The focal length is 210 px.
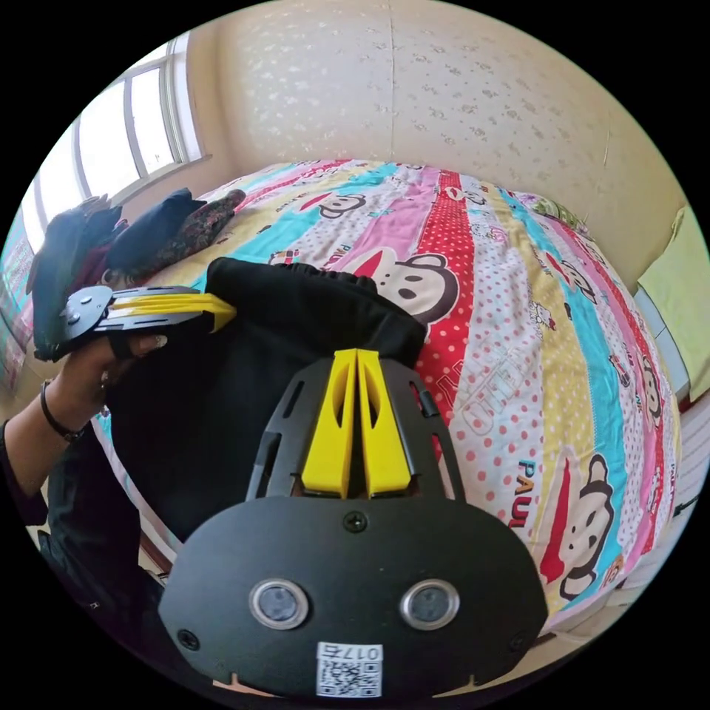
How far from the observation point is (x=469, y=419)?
7.47 inches

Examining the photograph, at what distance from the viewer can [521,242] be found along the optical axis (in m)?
0.427

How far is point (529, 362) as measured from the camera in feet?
0.737

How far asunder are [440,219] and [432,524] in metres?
0.638

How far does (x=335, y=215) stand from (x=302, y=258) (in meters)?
0.210

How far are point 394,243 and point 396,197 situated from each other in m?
0.398

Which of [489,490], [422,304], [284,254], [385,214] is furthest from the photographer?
[385,214]

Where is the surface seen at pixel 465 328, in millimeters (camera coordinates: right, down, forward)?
(151, -45, 257)

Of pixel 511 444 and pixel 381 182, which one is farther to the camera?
pixel 381 182

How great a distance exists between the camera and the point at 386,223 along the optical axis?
43.6 cm

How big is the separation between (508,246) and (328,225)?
45.3 cm

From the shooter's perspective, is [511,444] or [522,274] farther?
[522,274]

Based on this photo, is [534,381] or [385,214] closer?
[534,381]

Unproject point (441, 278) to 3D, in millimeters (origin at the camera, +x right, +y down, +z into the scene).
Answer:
(143, -138, 312)

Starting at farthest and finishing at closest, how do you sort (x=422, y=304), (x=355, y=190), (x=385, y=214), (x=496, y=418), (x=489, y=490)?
1. (x=355, y=190)
2. (x=385, y=214)
3. (x=422, y=304)
4. (x=496, y=418)
5. (x=489, y=490)

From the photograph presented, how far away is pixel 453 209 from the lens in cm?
53.7

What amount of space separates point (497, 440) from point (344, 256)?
380 millimetres

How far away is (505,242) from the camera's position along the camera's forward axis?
1.279 feet

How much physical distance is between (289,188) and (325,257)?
58.0 centimetres

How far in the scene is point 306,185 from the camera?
2.151ft

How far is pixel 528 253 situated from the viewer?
15.24 inches

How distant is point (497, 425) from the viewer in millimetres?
185

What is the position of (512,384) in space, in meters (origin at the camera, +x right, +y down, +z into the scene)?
(0.193, 0.028, 0.210)
